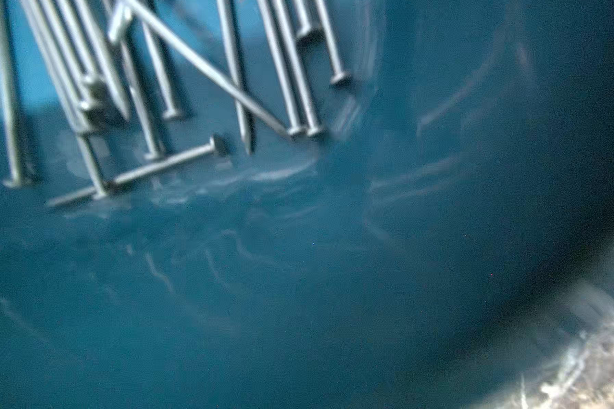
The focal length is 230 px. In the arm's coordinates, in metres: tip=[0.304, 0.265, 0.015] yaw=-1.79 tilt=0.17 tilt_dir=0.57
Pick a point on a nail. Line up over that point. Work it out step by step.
Nail: pixel (316, 128)
Where the gripper would land: (327, 340)
Offset right in the picture ≈ -0.004 m
Offset up in the picture ≈ 0.078 m
Picture right, in the arm's axes = (cos(yaw), sin(yaw)) = (cos(-1.79), sin(-1.79)) = (-0.217, -0.976)
Picture up, in the arm's axes = (-sin(yaw), cos(yaw)) = (0.976, -0.217)
Move = offset right × picture right + offset up × picture up = -0.004 × (-0.217, -0.976) + 0.078 × (0.976, -0.217) = (0.077, -0.013) m
Target = tip + move = (0.304, 0.265) + (0.077, -0.013) = (0.381, 0.252) m
Distance to move = √(0.077² + (-0.013)²) = 0.078 m
Lined up to begin with (within 0.02 m)? 0.078 ≥ 0.02, so no
